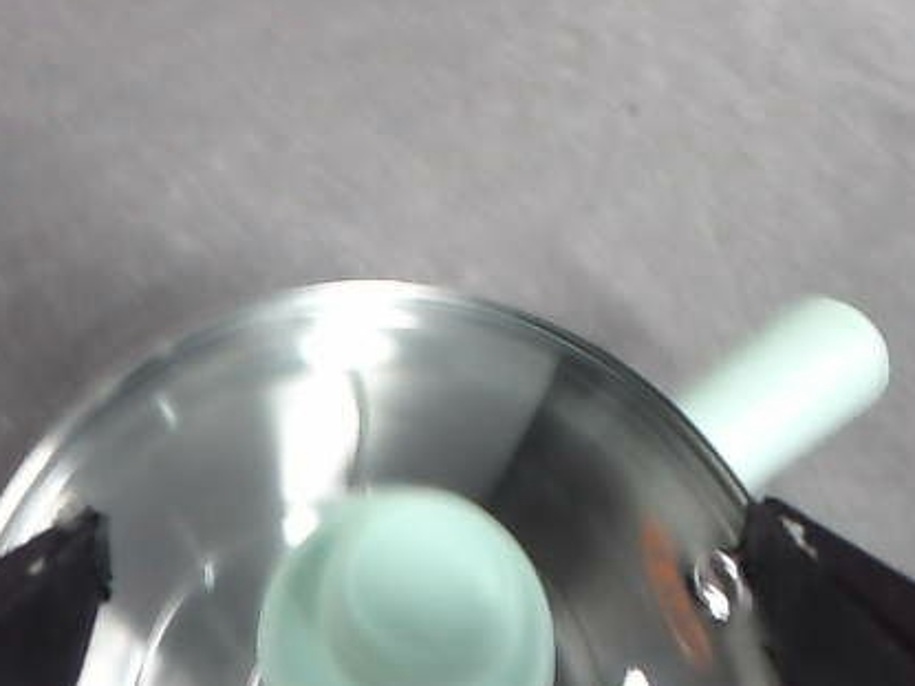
1. distance left right from fingers to the knob? Report lengths in metres. Return JSON. Count right as positive.
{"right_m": -0.004}
2. Distance the end effector must still advance to draw even with the knob? Report lengths in metres. Return JSON.
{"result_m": 0.013}
3. In the wrist-mounted camera's picture, how far above or below the tool's aim does the knob appear? Report lengths in metres. Return JSON. Positive means down.
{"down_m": 0.028}
